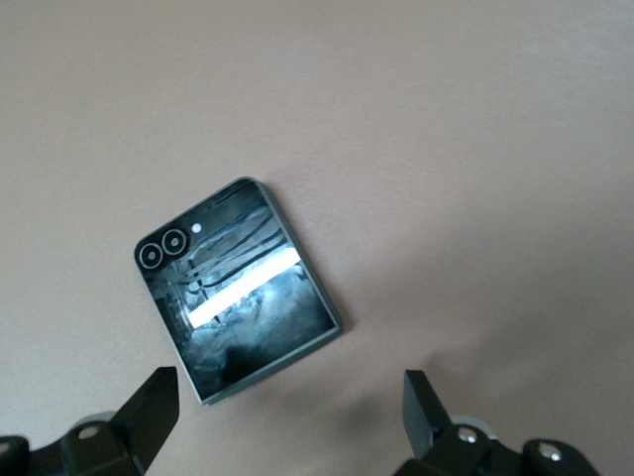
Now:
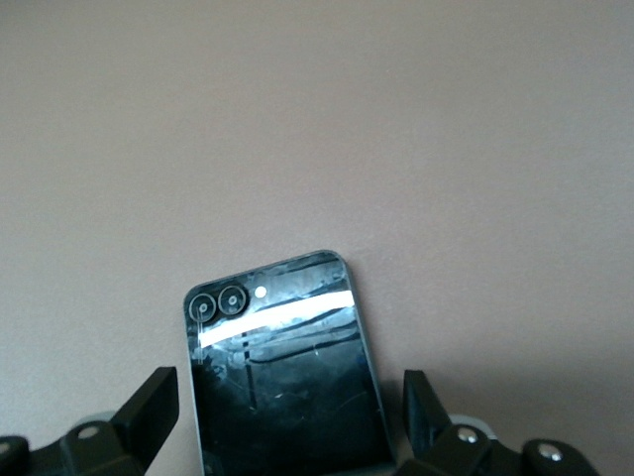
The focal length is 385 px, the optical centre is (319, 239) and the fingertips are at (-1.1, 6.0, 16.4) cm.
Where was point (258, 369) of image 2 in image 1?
[212, 291]
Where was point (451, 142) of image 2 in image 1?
[334, 55]
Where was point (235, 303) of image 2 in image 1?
[177, 244]
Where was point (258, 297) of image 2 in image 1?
[195, 232]
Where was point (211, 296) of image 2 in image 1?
[155, 243]
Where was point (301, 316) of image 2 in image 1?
[235, 238]
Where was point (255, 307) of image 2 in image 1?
[195, 242]
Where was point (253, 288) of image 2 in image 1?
[189, 226]
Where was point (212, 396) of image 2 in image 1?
[180, 323]
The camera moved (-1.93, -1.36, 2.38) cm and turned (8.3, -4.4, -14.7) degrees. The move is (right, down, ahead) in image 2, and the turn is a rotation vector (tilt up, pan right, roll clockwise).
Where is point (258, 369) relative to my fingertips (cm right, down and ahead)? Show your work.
In image 1: (212, 291)
Lens distortion: small
Corrected for the turn = (212, 291) rotated by (-8.3, 4.4, 14.7) degrees = (224, 321)
Disparity in y = 321 − 369 = -48 px
Pixels from centre = 321 − 239 = 82 px
Depth = (focal length × move down − pixels from centre × move ahead) ÷ disparity = (385 × (-1.36) − 82 × 2.38) ÷ (-48) = (-523.6 − 195.16) ÷ (-48) = -718.76 ÷ (-48) = 15.0 cm
Right of the camera = (x − centre x) × depth ÷ focal length = (258 − 319) × 15.0 ÷ 385 = -2.4 cm
Down from the camera = (y − centre y) × depth ÷ focal length = (369 − 239) × 15.0 ÷ 385 = 5.1 cm
Offset = (right, down, depth) − fingertips = (-2.4, 5.1, 15.0) − (-1.1, 6.0, 16.4) = (-1.3, -0.9, -1.4) cm
Between the fingers? maybe
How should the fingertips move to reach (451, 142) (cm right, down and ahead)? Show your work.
In image 1: (334, 55)
Lens distortion: small
Corrected for the turn = (334, 55) rotated by (-8.3, 4.4, 14.7) degrees = (399, 130)
Disparity in x = 399 − 451 = -52 px
Pixels from centre = 399 − 319 = 80 px
Depth = (focal length × move right − pixels from centre × move ahead) ÷ disparity = (385 × (-1.93) − 80 × 2.38) ÷ (-52) = (-743.05 − 190.4) ÷ (-52) = -933.45 ÷ (-52) = 18.0 cm
Right of the camera = (x − centre x) × depth ÷ focal length = (451 − 319) × 18.0 ÷ 385 = 6.2 cm
Down from the camera = (y − centre y) × depth ÷ focal length = (142 − 239) × 18.0 ÷ 385 = -4.5 cm
Offset = (right, down, depth) − fingertips = (6.2, -4.5, 18.0) − (-1.1, 6.0, 16.4) = (7.3, -10.5, 1.6) cm
Between the fingers? no
